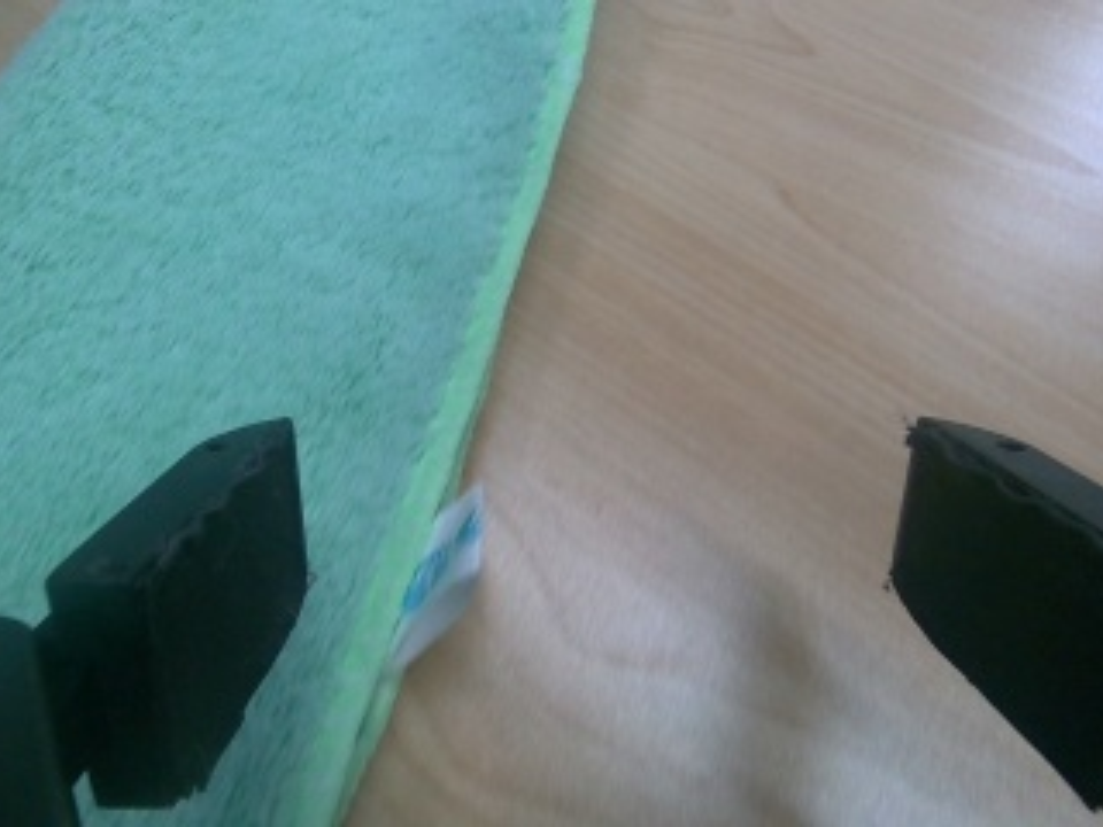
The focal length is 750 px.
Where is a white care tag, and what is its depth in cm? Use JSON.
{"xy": [439, 577], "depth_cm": 12.2}
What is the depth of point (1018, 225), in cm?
16.6
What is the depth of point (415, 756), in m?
0.113
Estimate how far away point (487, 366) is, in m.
0.142
